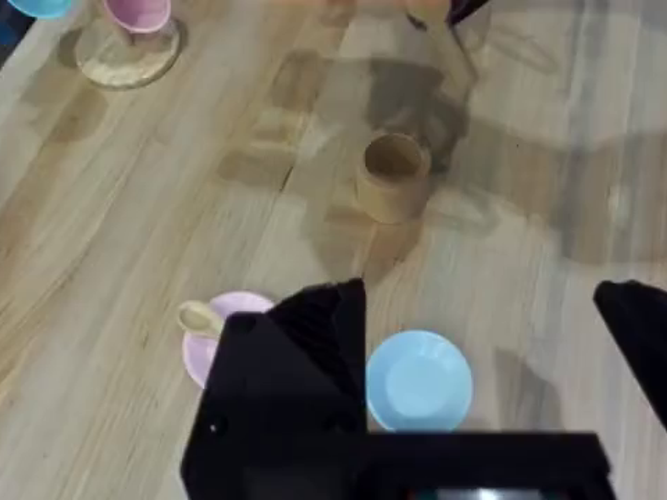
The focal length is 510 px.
What's the z-distance of the light-blue plate located at x=418, y=382 from the camera? Answer in m. Format: JSON
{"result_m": 0.365}
the depth at the surface at x=450, y=467? Answer in m. Format: JSON
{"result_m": 0.101}
Which sits in front relative to the camera, the surface at x=425, y=367 or the surface at x=38, y=42? Format: JSON
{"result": "surface at x=425, y=367"}
is the surface at x=570, y=131 further away than 1 m from cam
Format: JSON
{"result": false}
What's the depth of the surface at x=110, y=228 in this frame? Answer in m. Format: JSON
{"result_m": 0.442}
Depth to the surface at x=443, y=215, please. Answer in m. Format: JSON
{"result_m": 0.423}
How far apart, point to point, are the light-blue plate located at x=418, y=382 and the surface at x=443, y=215? Answer in m. Format: JSON
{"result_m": 0.142}
